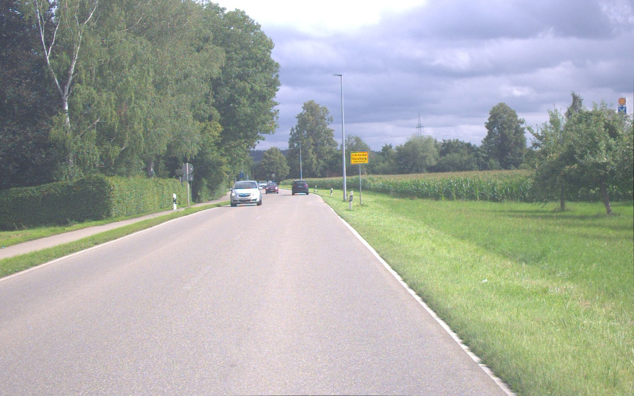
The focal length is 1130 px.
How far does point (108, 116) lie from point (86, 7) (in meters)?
6.57

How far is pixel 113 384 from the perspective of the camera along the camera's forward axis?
8252 mm

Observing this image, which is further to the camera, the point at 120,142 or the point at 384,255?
the point at 120,142

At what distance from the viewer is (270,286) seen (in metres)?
15.5

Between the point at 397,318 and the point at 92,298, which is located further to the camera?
the point at 92,298

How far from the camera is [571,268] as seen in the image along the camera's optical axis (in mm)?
19066

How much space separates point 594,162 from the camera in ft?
160

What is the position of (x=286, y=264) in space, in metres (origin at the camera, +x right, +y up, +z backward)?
(-0.48, -1.19, -19.33)

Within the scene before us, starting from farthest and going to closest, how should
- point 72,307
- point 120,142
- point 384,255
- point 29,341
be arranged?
point 120,142 → point 384,255 → point 72,307 → point 29,341

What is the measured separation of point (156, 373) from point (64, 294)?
646 cm

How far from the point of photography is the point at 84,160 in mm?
66900

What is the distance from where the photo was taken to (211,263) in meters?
19.5

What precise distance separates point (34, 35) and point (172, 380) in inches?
2584

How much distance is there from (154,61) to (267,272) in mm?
62073

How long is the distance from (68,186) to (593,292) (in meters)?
50.5

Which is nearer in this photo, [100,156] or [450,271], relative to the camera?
[450,271]

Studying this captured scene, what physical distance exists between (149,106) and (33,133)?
7219 millimetres

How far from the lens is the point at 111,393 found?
314 inches

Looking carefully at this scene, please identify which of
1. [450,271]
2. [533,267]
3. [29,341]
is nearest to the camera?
[29,341]

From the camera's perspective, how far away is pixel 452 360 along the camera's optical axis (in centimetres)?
943

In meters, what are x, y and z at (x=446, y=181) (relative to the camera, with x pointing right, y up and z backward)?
(9.04, 0.84, -77.40)

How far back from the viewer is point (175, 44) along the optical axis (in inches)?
3068

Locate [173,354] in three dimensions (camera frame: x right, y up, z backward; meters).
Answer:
(-1.22, -1.37, -9.77)
